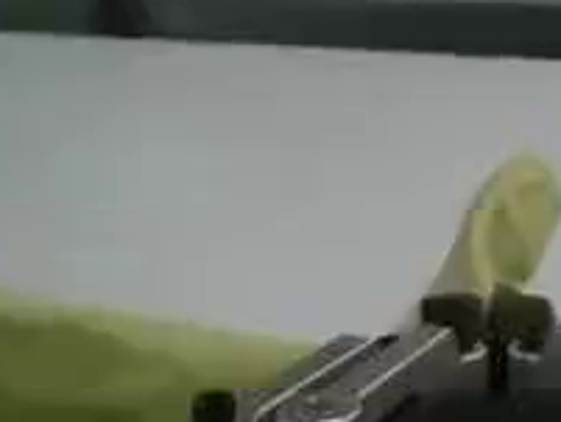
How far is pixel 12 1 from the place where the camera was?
4.544 ft

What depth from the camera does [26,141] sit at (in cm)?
54.2

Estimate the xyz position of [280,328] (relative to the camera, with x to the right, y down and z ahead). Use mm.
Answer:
(2, 43, 354)

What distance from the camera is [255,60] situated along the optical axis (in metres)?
0.624

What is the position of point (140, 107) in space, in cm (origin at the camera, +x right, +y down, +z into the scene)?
(-7.9, -6.2, 56.6)

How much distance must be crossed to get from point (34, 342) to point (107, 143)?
228 mm

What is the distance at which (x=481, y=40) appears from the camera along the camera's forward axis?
1.366 metres

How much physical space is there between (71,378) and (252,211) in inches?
5.82

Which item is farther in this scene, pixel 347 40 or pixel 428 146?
pixel 347 40

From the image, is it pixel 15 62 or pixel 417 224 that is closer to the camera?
pixel 417 224

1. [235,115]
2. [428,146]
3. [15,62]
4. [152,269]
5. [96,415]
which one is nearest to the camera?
[96,415]

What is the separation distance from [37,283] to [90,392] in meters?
0.114

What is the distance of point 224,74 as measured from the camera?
0.602 metres

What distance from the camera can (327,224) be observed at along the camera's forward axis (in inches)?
16.37

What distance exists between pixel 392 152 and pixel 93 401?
22.0 centimetres

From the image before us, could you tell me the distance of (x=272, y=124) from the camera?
0.522 metres

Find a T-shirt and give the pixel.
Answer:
[506, 224]

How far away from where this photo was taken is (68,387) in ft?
1.004
